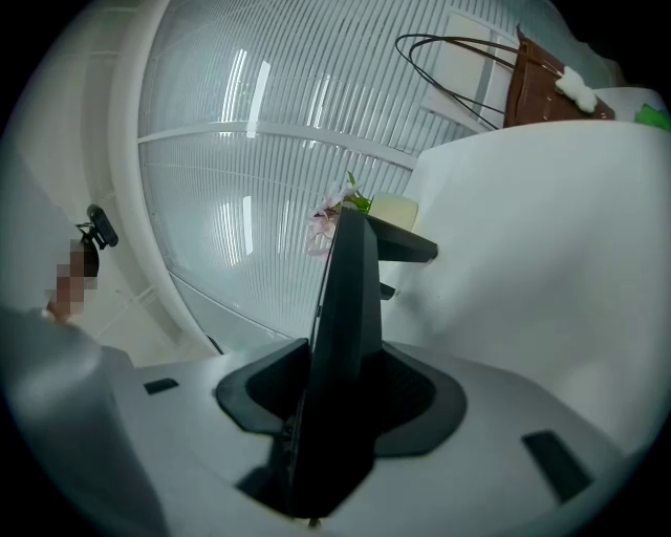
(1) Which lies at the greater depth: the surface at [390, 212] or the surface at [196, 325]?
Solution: The surface at [196, 325].
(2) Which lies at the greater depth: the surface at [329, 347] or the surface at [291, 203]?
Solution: The surface at [291, 203].
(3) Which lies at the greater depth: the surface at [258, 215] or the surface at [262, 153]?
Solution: The surface at [258, 215].
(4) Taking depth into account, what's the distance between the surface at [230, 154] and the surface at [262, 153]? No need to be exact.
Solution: 152 mm.
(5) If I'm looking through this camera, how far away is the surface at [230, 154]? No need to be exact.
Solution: 443 mm.
